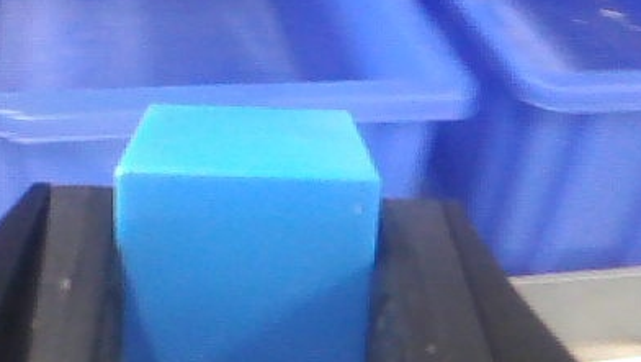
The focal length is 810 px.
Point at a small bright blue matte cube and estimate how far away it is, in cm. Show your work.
Location: (247, 207)
Edges: (122, 250), (372, 263)
Size in pixels = sqrt((372 - 122)^2 + (263 - 250)^2) = 250 px
Actual size: about 3.2 cm
Depth = focal length * actual size / size in pixels = 810 * 3.2 / 250 = 10.4 cm
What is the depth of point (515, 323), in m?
0.087
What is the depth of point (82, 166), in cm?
40.6
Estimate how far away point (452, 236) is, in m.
0.102
